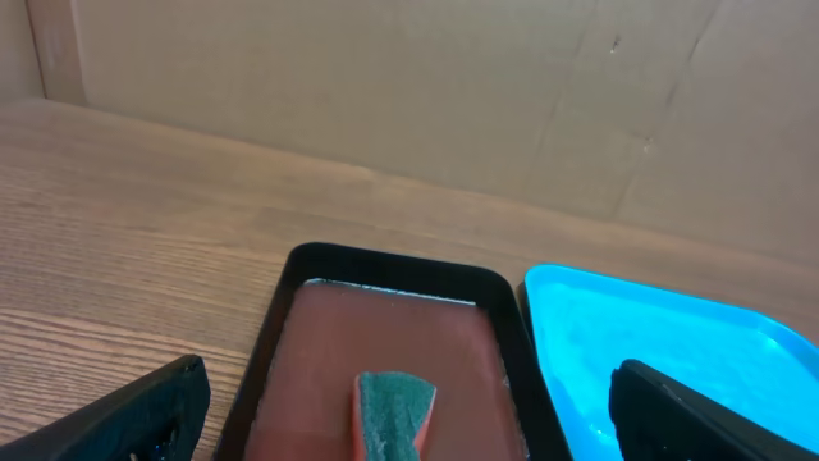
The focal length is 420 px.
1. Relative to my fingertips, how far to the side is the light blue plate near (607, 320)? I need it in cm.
right 19.3 centimetres
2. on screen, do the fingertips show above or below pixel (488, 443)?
above
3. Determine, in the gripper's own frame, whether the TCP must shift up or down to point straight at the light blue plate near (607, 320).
down
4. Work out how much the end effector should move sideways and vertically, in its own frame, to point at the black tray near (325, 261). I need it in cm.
left 7.4 centimetres, down 10.9 centimetres
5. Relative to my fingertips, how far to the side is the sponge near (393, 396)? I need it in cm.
left 1.1 centimetres
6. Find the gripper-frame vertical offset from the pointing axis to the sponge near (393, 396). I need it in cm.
down 13.1 centimetres
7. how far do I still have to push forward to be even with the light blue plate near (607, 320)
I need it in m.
0.260 metres
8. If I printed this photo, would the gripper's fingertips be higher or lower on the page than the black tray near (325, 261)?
lower
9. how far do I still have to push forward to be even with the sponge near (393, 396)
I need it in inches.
4.5 inches
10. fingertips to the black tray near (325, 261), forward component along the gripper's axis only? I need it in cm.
24.0 centimetres
